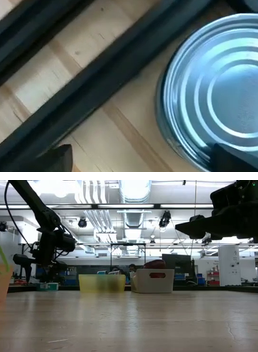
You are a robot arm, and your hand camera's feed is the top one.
Relative to the end effector, the silver tin can at pixel (253, 95) falls on the right.
The estimated depth of the silver tin can at pixel (253, 95) from the camera is 0.103 m.
